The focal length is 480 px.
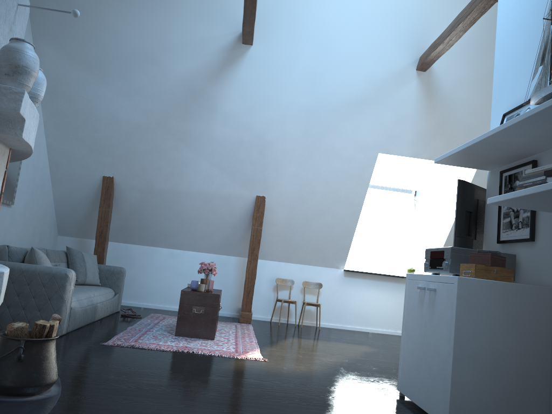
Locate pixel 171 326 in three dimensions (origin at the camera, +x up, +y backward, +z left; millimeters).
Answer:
(-1448, -5797, 1271)

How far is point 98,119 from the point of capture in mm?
6400

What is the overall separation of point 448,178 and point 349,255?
2.03m

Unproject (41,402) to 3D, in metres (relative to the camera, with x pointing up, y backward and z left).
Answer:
(-1.04, -2.53, 1.24)

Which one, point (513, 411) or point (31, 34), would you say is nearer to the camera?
point (513, 411)

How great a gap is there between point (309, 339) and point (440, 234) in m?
3.02

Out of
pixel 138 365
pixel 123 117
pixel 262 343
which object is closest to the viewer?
pixel 138 365

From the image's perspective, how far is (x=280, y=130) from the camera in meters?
6.46

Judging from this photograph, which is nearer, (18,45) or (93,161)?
(18,45)

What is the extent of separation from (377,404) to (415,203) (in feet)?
37.5

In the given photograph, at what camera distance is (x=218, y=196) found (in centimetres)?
706

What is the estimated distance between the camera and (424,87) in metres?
6.12

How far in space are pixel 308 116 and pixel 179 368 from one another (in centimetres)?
381

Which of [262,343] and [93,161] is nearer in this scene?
[262,343]

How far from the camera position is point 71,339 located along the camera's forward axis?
169 inches

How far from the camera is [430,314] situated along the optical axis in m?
3.22

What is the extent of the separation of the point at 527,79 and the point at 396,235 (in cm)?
2140

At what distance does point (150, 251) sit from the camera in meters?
7.58

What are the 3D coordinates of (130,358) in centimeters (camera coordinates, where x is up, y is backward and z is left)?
(-121, -380, 116)

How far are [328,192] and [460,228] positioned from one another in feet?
10.8

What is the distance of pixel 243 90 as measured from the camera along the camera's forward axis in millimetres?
6158

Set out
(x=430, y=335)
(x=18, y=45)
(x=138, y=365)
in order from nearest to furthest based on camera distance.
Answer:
1. (x=18, y=45)
2. (x=430, y=335)
3. (x=138, y=365)

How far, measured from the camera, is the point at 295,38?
5.79 meters
